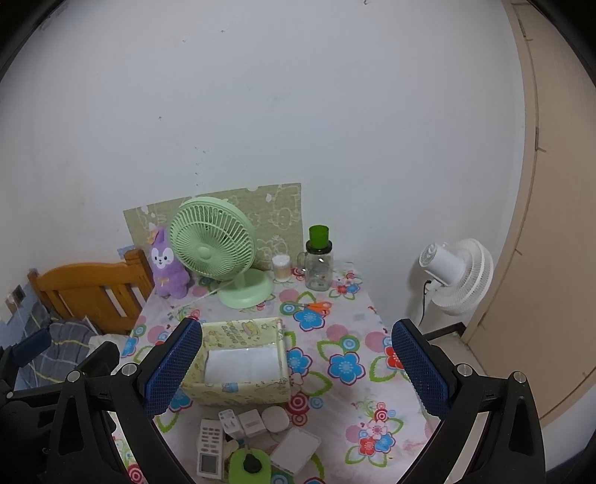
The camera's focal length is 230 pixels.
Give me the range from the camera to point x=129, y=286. about 73.0 cm
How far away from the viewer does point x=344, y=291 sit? about 65.6 cm
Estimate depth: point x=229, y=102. about 49.7 cm
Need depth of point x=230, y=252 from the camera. about 47.9 cm
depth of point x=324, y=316 about 57.7 cm
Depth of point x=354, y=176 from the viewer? about 65.1 cm
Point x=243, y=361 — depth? about 46.1 cm
